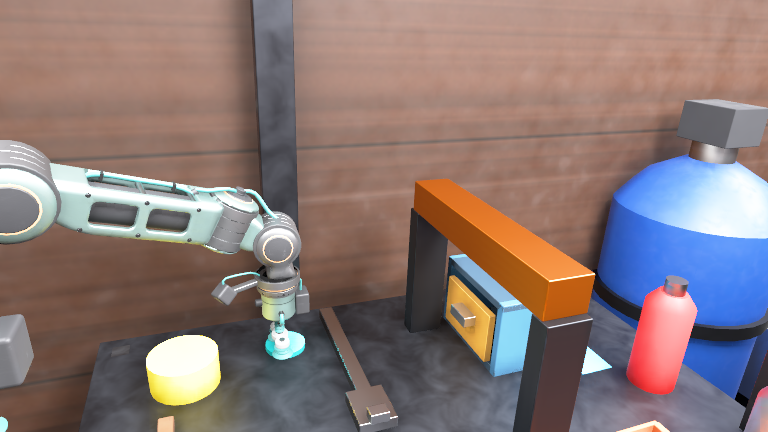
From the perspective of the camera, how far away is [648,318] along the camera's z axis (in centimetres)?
76.8

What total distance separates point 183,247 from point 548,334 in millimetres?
651

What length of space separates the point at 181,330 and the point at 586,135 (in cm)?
91.9

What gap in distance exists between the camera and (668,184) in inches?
42.81

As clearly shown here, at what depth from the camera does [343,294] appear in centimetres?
106.2

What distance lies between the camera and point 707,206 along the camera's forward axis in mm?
1028

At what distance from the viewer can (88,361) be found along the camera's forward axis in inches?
36.43

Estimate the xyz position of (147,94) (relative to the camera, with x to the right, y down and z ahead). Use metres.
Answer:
(-0.372, -0.191, 0.804)

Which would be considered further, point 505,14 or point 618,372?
point 505,14

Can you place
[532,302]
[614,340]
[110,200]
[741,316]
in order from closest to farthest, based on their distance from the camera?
[532,302], [110,200], [614,340], [741,316]

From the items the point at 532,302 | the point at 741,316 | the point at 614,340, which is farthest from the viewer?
the point at 741,316

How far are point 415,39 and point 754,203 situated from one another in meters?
0.75

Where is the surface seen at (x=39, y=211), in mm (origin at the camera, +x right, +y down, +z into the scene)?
(-375, -5, 557)

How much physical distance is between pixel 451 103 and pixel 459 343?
45.1 centimetres

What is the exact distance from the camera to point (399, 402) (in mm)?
751

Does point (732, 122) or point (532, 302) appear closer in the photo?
point (532, 302)

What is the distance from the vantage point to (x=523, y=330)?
796 millimetres

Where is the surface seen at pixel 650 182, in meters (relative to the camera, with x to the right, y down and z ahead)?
(0.586, -0.074, 1.125)

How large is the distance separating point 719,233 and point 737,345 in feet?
0.91

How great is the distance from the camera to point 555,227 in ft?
3.93

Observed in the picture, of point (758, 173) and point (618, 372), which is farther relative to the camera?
point (758, 173)

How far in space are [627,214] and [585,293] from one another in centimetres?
66.9

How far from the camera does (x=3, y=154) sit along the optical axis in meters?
0.55
